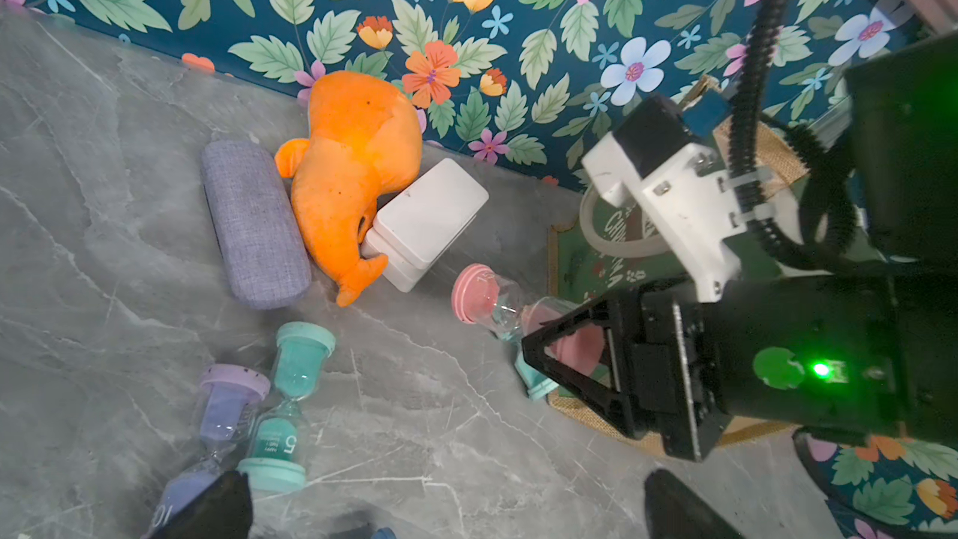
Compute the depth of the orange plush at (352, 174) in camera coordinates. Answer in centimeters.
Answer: Roughly 36.1 centimeters.
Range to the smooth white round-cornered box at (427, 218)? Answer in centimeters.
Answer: Roughly 39.0 centimeters from the viewpoint.
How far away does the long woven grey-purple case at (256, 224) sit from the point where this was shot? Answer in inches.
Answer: It's about 12.6 inches away.
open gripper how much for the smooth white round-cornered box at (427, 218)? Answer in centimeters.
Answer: About 6.7 centimeters, judging by the image.
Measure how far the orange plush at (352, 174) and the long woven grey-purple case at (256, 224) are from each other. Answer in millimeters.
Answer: roughly 89 millimeters
